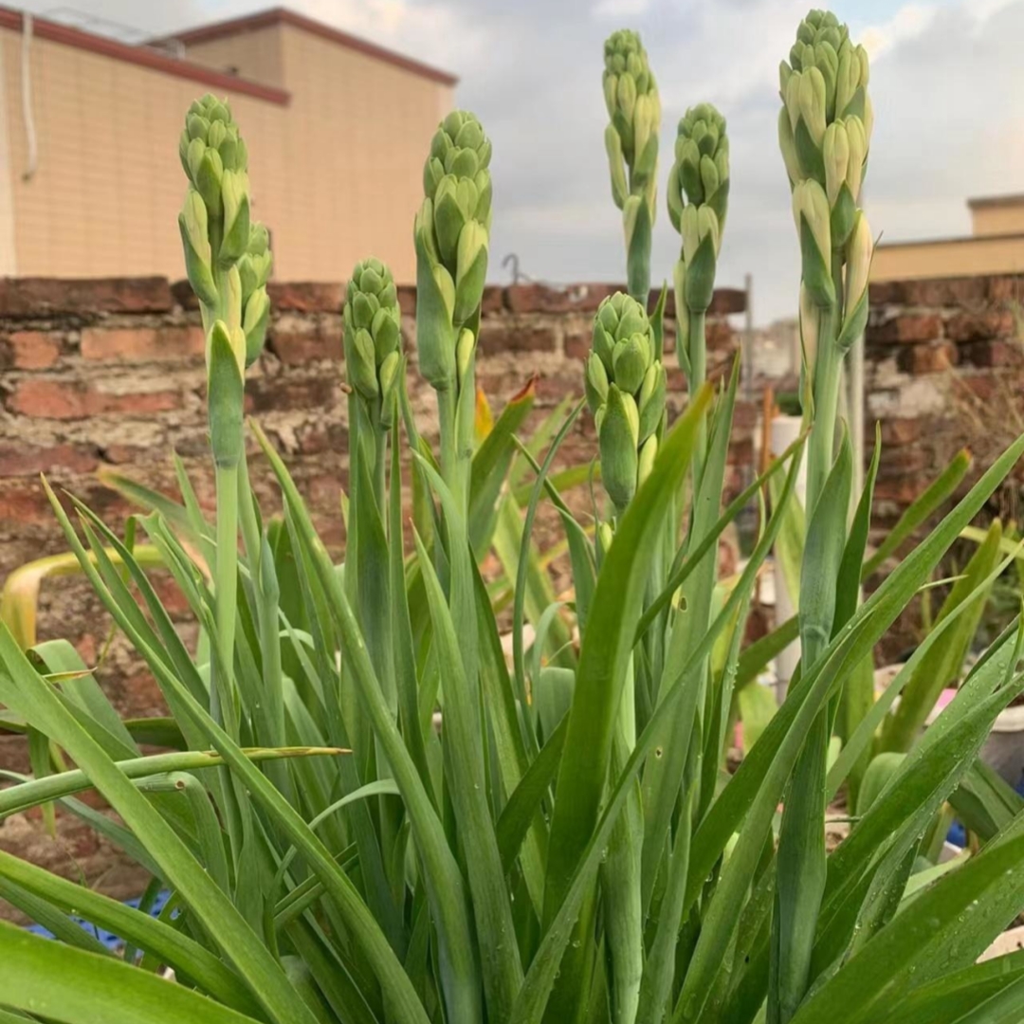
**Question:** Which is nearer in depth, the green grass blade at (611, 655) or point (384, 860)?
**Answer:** green grass blade at (611, 655)

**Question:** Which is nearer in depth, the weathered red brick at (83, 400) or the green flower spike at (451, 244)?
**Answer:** green flower spike

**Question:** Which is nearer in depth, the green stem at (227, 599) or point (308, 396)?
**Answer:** green stem at (227, 599)

